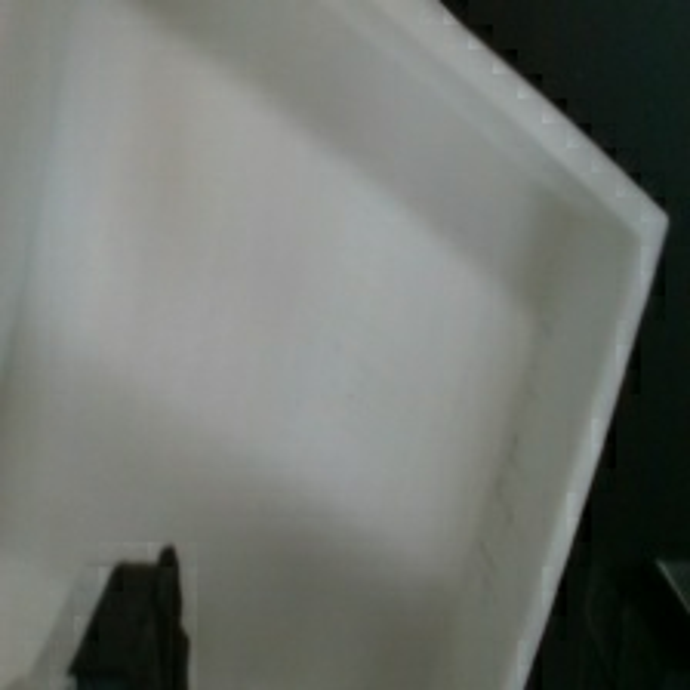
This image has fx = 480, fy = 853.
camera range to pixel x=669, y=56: 13.1 cm.
